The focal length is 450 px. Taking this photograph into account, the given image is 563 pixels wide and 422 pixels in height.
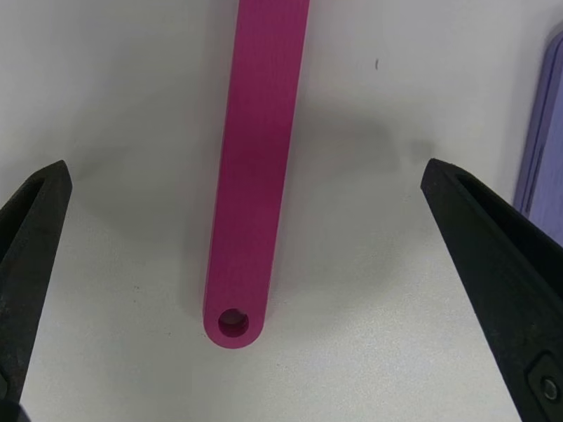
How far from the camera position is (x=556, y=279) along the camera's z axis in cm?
9.0

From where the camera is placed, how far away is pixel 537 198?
141 mm

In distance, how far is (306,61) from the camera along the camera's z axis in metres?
0.128

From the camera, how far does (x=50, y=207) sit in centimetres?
9.8

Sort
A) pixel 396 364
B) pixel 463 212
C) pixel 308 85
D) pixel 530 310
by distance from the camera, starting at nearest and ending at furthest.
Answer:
pixel 530 310 < pixel 463 212 < pixel 308 85 < pixel 396 364

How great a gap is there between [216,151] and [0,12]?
7.0 centimetres

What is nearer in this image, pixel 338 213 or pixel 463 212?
pixel 463 212

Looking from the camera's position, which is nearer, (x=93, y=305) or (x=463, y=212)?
(x=463, y=212)

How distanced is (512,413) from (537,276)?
4.06 inches

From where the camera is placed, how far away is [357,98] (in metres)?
0.133

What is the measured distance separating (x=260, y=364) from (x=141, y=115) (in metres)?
0.086

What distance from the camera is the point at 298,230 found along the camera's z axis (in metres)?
0.139

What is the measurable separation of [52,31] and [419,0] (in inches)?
4.00

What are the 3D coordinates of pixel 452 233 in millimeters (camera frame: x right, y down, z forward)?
(39, 5, 113)

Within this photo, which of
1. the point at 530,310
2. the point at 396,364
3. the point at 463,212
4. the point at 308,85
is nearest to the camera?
the point at 530,310

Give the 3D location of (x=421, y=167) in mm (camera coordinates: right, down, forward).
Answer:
(41, -13, 141)

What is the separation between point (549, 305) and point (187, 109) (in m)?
0.093

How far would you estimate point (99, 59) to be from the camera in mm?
117

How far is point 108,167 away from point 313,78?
2.51 inches

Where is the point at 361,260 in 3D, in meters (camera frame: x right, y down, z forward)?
(0.024, 0.015, 0.144)

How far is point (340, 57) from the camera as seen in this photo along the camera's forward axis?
5.09 inches

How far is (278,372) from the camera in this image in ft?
0.485
